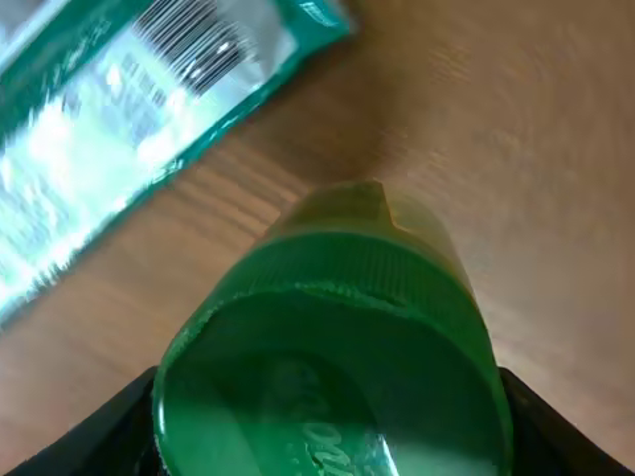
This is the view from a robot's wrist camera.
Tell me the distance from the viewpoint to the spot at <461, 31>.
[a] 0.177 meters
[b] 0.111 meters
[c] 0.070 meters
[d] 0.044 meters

a

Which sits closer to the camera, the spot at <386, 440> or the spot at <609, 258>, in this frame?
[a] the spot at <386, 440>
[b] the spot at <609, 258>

a

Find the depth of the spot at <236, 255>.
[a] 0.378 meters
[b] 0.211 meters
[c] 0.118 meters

b

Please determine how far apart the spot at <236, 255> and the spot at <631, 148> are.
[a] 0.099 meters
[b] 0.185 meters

b

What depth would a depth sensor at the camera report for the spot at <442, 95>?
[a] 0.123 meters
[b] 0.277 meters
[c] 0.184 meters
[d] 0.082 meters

c

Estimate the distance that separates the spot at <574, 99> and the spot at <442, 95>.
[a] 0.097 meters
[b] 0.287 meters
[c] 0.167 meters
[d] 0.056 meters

d

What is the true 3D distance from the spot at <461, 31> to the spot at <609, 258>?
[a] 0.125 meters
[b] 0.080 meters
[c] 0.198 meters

a

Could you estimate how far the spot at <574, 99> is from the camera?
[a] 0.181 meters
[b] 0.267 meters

a

